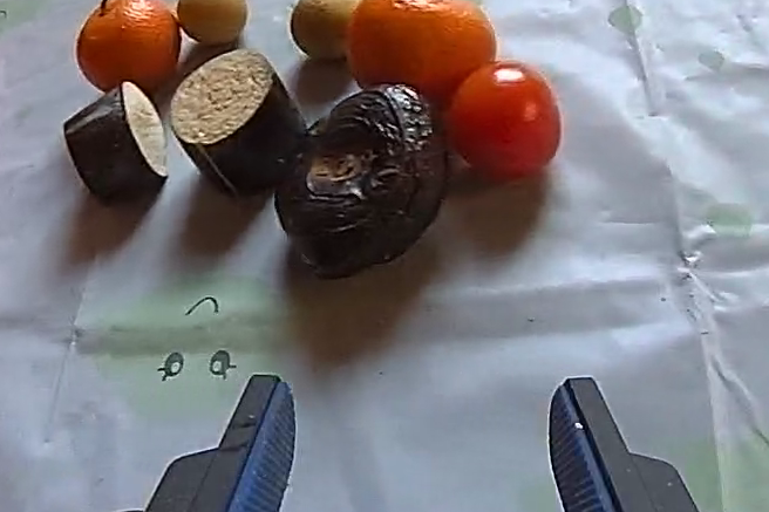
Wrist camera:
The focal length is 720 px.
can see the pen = 0.
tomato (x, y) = [503, 118]
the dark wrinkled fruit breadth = 43 millimetres.
